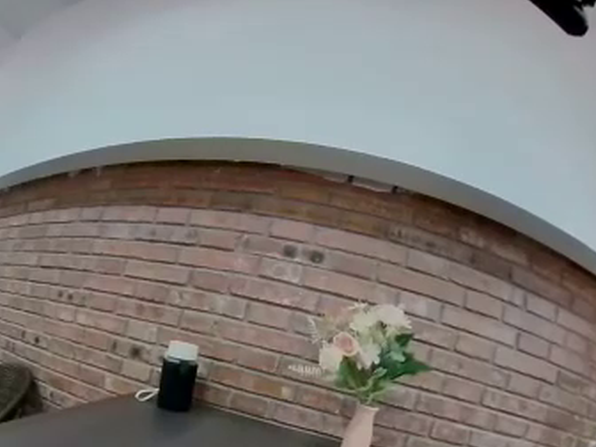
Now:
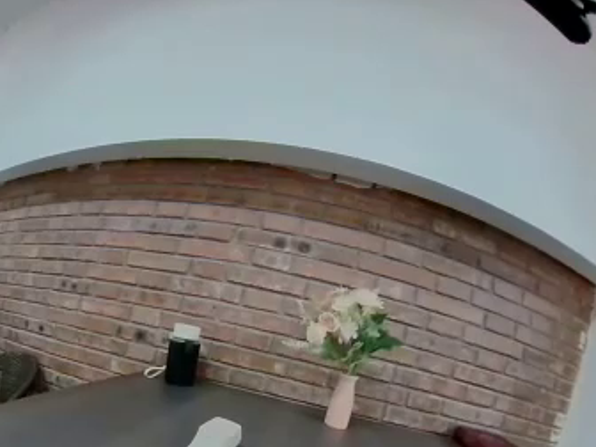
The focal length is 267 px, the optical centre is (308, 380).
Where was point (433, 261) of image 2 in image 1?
[461, 273]
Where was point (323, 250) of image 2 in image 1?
[338, 261]
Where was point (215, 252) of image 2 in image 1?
[218, 262]
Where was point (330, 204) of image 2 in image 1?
[346, 210]
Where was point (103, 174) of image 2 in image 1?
[104, 179]
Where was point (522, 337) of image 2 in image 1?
[556, 359]
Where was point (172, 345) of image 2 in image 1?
[166, 365]
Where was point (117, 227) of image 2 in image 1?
[116, 235]
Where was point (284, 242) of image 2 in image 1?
[294, 251]
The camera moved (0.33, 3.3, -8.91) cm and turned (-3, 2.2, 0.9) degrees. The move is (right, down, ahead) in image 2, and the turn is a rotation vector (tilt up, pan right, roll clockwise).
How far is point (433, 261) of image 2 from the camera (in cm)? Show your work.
Same point in image 1: (461, 273)
Lens distortion: too large to triangulate
Depth ~ 71.3 cm
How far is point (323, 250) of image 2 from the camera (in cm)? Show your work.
Same point in image 1: (338, 261)
Lens distortion: too large to triangulate
Depth ~ 72.3 cm
